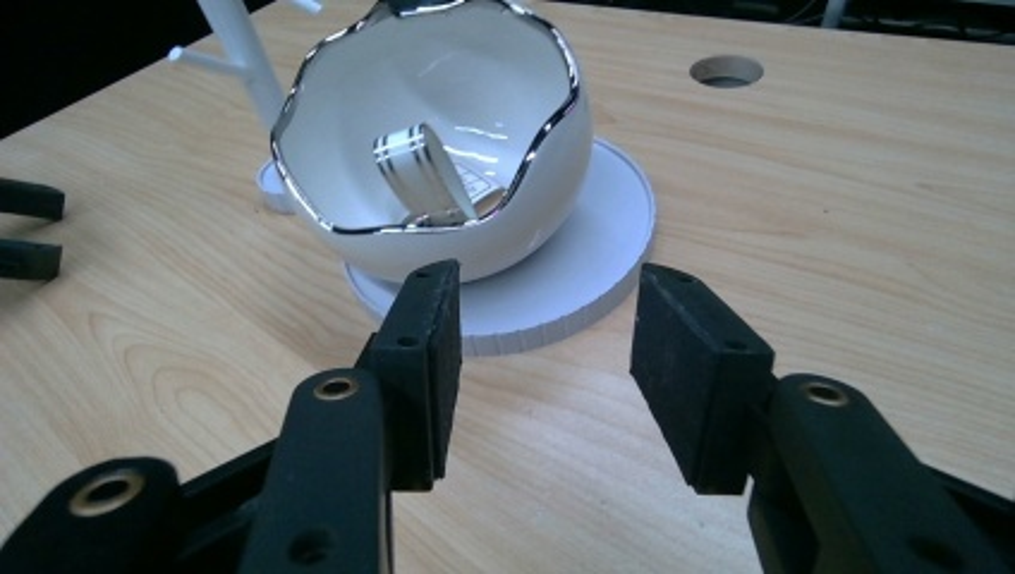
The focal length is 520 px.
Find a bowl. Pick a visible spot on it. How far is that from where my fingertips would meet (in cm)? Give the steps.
Where the fingertips would meet: pixel (547, 317), depth ≈ 11.2 cm
Bowl: pixel (393, 94), depth ≈ 26.1 cm
Forward = object depth - fingertip depth = 26.1 - 11.2 = 14.9 cm
Right of the fingertips ≈ -6.5 cm
Down from the fingertips ≈ -10.3 cm
Total distance = √(forward² + right² + down²) = √(14.9² + (-6.5)² + (-10.3)²) = 19.2 cm
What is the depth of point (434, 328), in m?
0.082
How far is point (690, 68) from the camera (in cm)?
38.1
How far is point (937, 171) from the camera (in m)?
0.275
